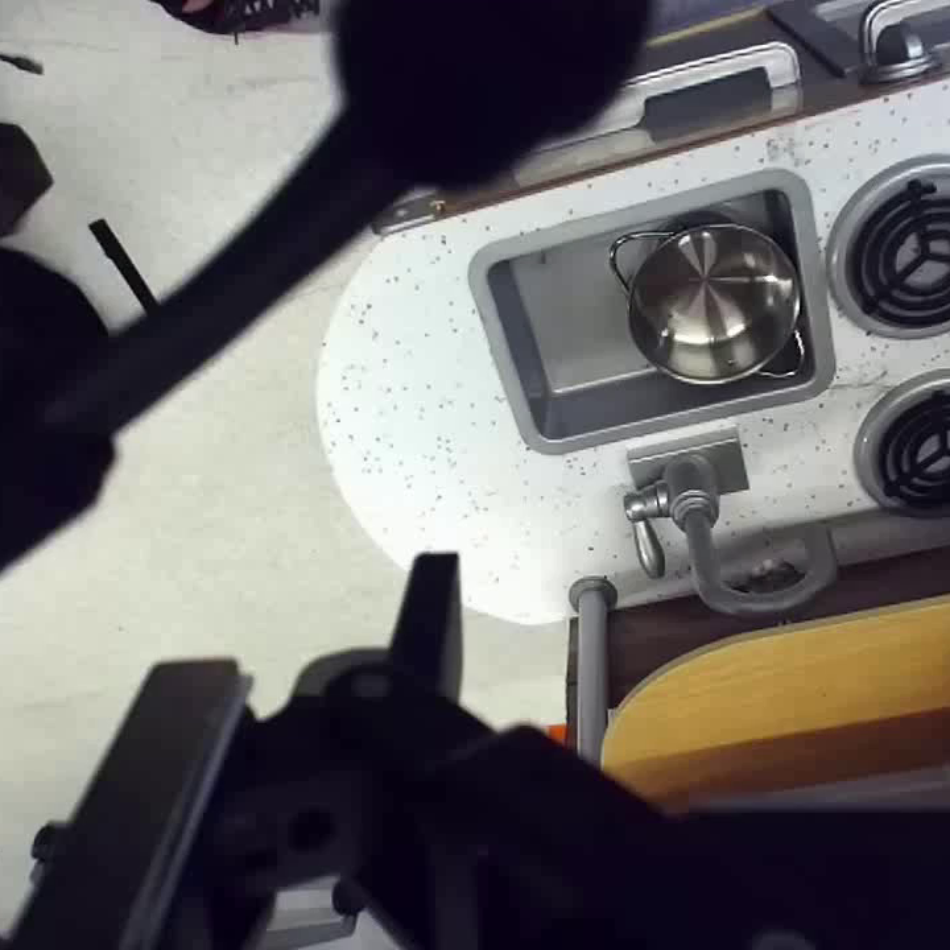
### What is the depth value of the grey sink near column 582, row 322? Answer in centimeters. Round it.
79 centimeters.

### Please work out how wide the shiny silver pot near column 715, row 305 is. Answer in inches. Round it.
5 inches.

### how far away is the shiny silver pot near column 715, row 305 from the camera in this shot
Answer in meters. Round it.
0.74 meters.

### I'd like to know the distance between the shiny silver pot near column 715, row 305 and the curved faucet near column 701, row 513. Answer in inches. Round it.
6 inches.

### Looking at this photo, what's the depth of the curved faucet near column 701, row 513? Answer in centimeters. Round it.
74 centimeters.

